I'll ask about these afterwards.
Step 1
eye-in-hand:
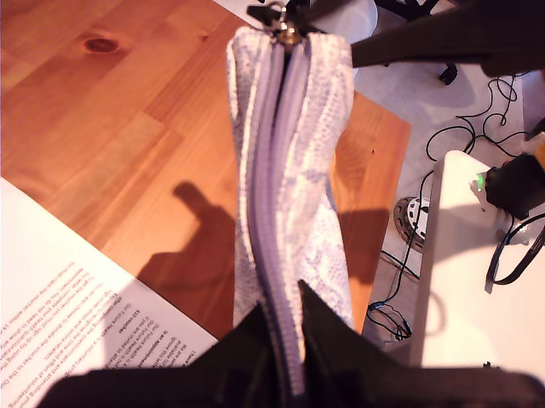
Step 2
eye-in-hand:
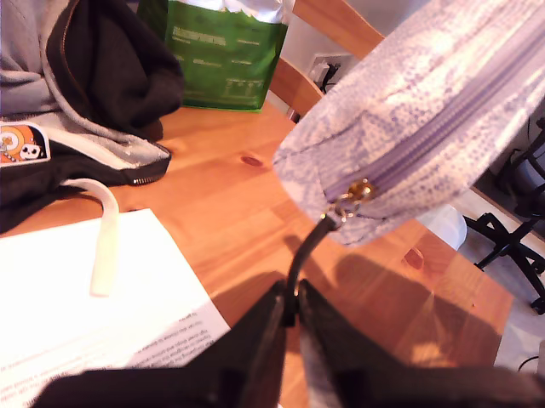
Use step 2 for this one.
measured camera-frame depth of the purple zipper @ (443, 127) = 12.4 centimeters.
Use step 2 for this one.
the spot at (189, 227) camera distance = 36.5 centimeters.
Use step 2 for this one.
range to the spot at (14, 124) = 32.5 centimeters.
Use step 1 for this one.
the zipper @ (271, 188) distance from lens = 9.5 centimeters.
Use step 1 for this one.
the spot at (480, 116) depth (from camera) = 209.2 centimeters.
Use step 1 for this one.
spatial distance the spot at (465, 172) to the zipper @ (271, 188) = 46.7 centimeters.
